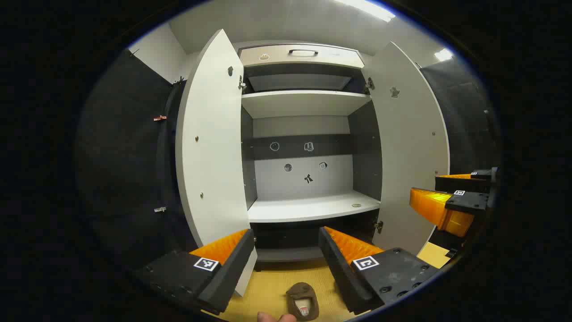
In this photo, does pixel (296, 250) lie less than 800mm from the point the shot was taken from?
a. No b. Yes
b. Yes
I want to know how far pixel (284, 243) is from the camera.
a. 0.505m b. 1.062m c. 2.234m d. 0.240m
a. 0.505m
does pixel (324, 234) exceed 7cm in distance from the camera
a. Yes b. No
a. Yes
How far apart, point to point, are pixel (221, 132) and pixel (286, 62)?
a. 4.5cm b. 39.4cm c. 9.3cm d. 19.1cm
b. 39.4cm
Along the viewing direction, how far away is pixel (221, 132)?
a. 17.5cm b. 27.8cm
b. 27.8cm
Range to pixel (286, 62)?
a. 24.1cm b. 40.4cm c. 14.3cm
b. 40.4cm
